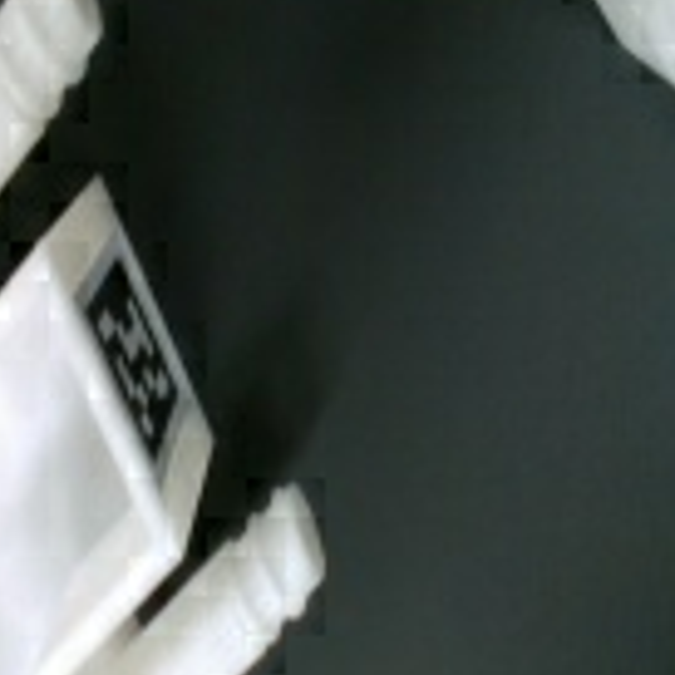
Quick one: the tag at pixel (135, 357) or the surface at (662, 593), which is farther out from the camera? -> the surface at (662, 593)
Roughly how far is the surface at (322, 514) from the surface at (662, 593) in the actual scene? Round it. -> 3 inches
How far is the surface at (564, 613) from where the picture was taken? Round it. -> 7 inches
